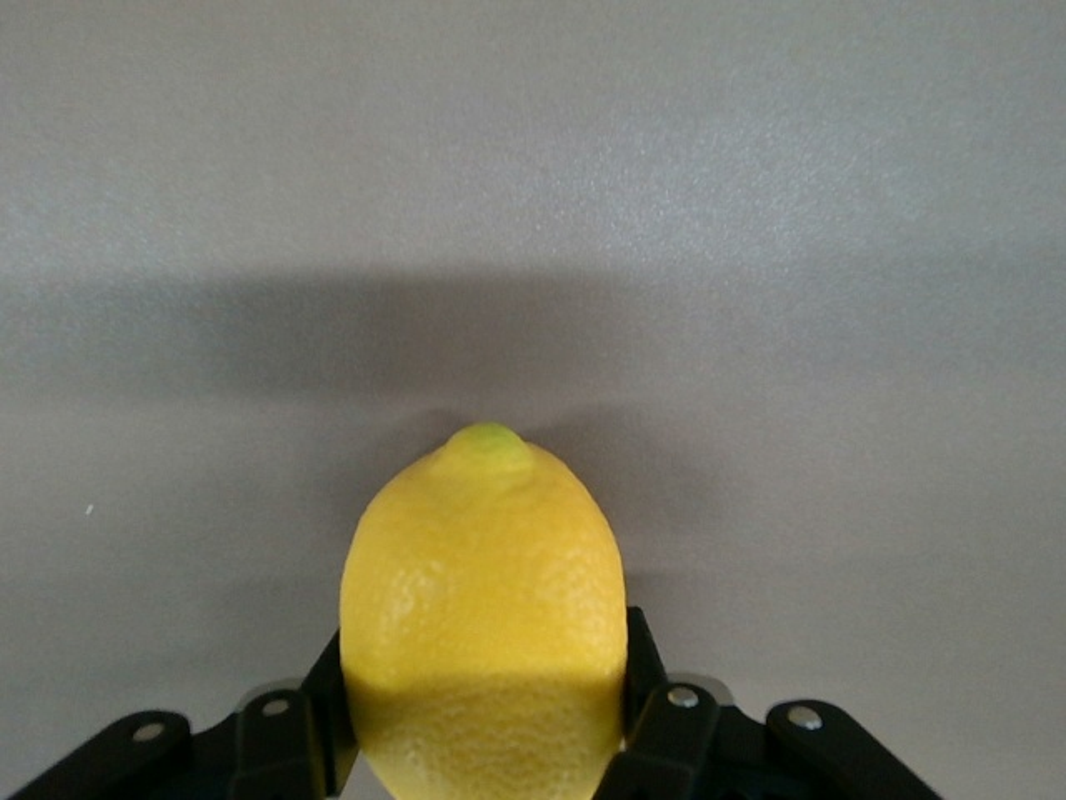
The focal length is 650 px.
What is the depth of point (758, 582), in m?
0.166
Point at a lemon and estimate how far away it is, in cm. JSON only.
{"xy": [483, 590], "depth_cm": 11.3}
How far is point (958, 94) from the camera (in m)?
0.140
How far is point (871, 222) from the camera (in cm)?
14.6
